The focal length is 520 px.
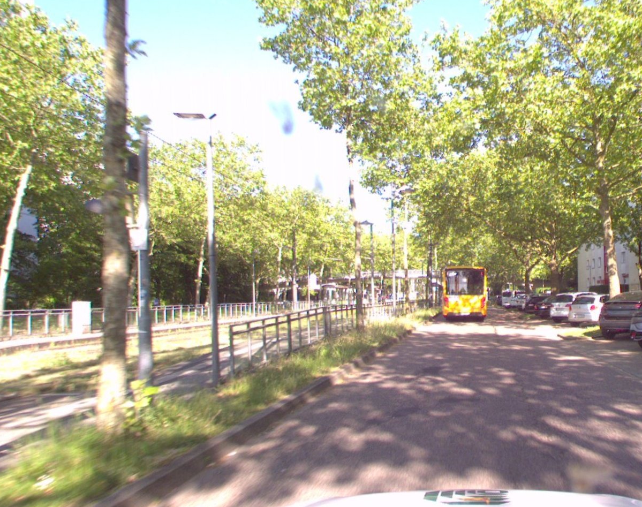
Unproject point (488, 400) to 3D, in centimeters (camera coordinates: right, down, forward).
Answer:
(237, 206, 691)

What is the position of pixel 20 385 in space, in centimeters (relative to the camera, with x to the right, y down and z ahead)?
(-500, 234, 1068)

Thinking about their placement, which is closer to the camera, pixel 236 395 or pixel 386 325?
pixel 236 395

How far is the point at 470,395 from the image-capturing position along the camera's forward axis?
7.43 metres

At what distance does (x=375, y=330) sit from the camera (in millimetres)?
16068

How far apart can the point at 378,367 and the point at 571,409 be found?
524cm

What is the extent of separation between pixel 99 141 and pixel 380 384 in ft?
17.8

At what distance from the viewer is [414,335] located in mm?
19270

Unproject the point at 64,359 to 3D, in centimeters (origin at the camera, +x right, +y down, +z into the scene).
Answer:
(-575, 254, 1421)

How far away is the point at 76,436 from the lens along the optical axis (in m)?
5.06

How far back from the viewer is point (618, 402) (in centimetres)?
626

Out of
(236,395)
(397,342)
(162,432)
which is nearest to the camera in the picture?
(162,432)

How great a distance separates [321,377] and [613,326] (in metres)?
10.3

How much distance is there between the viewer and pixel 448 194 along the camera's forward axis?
1259 inches

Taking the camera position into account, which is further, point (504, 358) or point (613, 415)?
point (504, 358)

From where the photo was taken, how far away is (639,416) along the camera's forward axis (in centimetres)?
544

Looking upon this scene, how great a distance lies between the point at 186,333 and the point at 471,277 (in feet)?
48.1

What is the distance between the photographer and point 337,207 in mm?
55755

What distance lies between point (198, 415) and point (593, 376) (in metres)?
6.56

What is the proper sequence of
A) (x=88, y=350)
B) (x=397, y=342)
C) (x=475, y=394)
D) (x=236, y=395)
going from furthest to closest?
1. (x=88, y=350)
2. (x=397, y=342)
3. (x=236, y=395)
4. (x=475, y=394)

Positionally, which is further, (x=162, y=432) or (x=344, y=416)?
(x=344, y=416)

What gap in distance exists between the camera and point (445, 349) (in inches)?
545

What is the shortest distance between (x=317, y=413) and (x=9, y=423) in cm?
359
